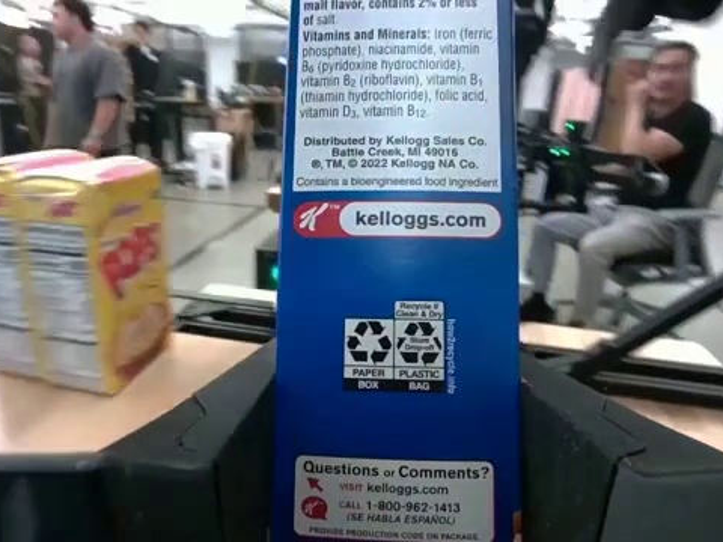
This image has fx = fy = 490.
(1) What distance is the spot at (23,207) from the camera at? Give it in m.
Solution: About 0.243 m from the camera.
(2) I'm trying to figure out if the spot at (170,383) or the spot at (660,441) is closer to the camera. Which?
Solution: That's the spot at (660,441).
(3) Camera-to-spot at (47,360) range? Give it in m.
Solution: The spot at (47,360) sits about 0.271 m away.
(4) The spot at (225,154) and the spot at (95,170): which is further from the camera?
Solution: It would be the spot at (225,154).
